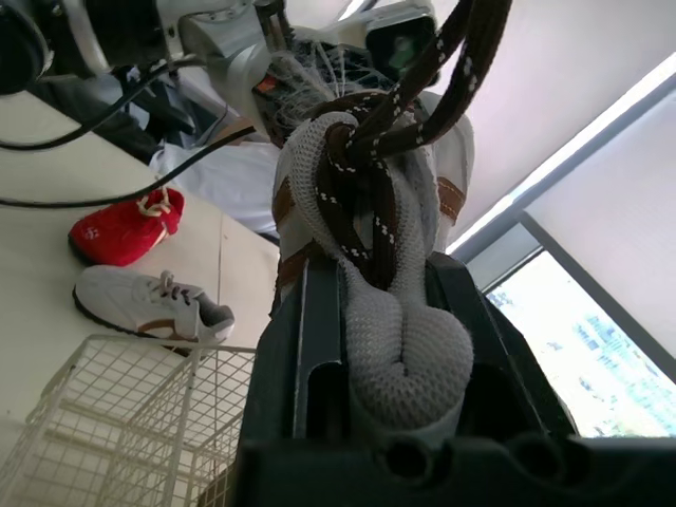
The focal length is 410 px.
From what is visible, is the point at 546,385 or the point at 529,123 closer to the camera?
the point at 546,385

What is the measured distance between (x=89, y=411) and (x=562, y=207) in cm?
103.1

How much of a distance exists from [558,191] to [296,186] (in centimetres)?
110.1

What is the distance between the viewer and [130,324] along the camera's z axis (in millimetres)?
414

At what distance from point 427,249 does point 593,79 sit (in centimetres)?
118.1

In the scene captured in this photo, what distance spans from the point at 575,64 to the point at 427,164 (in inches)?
46.57

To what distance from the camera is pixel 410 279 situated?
0.07m

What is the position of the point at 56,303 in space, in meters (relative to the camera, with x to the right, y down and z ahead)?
(-0.277, 0.049, 0.399)

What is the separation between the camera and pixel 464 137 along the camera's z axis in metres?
0.13

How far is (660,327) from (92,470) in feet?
3.18

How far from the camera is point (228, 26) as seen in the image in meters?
0.25

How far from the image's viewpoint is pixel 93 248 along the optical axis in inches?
17.34

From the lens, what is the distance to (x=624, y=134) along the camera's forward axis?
95.6 cm

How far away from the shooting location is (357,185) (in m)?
0.08

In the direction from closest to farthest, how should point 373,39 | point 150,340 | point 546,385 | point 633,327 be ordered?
point 546,385
point 373,39
point 150,340
point 633,327

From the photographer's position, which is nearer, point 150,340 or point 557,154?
point 150,340

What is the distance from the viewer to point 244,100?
226 mm

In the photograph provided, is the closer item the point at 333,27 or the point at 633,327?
the point at 333,27

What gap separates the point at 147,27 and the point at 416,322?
0.965 feet

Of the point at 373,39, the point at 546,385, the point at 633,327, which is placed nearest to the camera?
the point at 546,385

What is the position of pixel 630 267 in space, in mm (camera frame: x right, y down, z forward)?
(616, 30, 871)

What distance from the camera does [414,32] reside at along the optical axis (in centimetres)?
21.6

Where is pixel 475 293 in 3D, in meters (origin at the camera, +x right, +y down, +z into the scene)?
(0.024, 0.007, 0.072)
